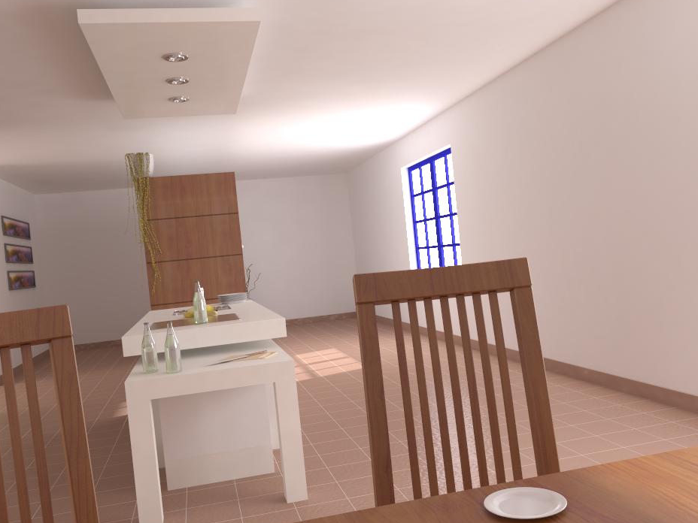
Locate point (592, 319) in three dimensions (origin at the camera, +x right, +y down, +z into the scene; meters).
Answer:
(1.74, 0.42, 4.74)

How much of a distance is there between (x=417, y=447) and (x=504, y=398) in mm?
2570

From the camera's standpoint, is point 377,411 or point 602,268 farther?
point 602,268

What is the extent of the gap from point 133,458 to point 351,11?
8.79 ft

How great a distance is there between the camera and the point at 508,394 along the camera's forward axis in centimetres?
122

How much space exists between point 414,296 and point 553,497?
452 millimetres

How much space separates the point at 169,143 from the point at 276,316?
14.2 feet

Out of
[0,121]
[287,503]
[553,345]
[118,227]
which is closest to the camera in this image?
[287,503]

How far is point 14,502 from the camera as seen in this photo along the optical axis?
3.42 meters

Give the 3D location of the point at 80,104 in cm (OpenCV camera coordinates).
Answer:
(-214, -125, 535)

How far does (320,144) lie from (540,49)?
3760 mm

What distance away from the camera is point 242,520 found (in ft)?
9.42

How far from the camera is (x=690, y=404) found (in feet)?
12.6

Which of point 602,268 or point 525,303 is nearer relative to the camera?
point 525,303

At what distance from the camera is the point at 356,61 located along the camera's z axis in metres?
4.88

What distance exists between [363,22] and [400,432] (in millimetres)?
2499

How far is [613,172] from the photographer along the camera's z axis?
4.35 metres

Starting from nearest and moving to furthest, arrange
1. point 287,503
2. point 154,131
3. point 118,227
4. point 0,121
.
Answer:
point 287,503 → point 0,121 → point 154,131 → point 118,227

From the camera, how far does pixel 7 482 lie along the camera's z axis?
3.79 meters

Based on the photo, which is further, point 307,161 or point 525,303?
point 307,161

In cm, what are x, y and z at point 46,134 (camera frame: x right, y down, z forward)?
(-284, -119, 628)

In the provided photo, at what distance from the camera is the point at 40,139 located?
21.3 feet

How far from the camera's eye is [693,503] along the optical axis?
33.4 inches
